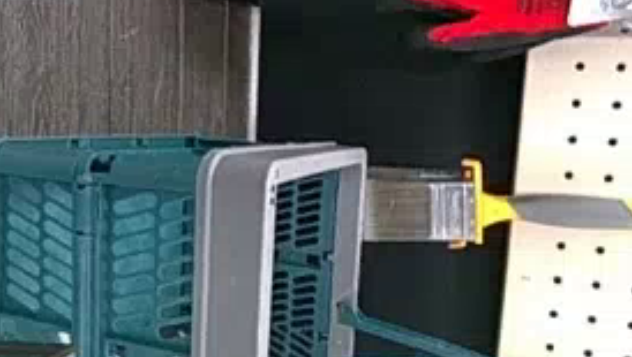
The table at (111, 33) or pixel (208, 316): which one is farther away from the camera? table at (111, 33)
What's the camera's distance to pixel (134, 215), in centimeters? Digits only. 22.0
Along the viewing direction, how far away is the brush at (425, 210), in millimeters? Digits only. 401
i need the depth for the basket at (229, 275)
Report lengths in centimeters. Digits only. 19.9
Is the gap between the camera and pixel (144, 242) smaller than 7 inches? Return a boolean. false
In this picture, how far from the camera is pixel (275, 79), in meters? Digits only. 0.530
